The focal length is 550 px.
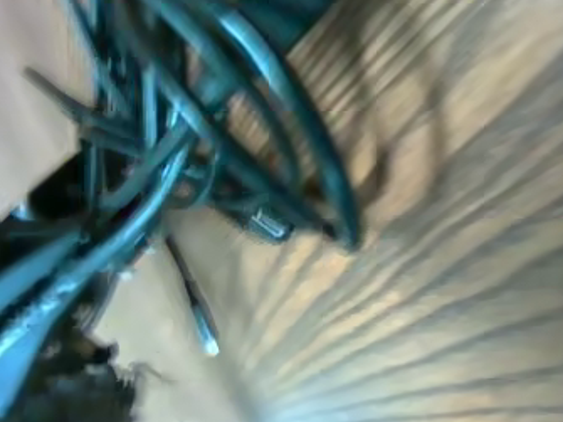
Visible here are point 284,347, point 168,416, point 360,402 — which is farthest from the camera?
point 168,416

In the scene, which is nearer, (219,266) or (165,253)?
(219,266)

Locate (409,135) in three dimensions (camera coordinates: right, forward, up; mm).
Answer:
(25, 105, 15)

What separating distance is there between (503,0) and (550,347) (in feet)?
0.214

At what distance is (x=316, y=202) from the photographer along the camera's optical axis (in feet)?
0.493

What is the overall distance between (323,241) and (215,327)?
0.193 metres

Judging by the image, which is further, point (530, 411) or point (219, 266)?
point (219, 266)

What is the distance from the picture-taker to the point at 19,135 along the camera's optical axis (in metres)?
0.814

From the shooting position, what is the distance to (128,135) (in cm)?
17.1

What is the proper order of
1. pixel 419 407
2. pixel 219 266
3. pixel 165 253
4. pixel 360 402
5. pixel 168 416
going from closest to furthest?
pixel 419 407, pixel 360 402, pixel 219 266, pixel 165 253, pixel 168 416

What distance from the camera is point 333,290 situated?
0.561 feet

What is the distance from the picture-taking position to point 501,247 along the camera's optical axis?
3.85 inches

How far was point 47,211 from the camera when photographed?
0.893 ft

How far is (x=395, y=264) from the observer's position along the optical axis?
133 mm

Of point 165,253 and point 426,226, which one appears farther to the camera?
point 165,253

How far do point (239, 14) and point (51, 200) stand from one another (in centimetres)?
21.0

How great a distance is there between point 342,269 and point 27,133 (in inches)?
24.81

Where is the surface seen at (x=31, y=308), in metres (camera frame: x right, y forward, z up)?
(-0.081, 0.196, -0.032)

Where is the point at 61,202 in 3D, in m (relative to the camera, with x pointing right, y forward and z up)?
(-0.100, 0.273, 0.004)

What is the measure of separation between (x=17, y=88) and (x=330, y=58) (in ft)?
1.787

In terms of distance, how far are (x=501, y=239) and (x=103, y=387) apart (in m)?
0.071

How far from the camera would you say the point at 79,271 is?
0.622ft

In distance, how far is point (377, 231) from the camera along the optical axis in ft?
0.436
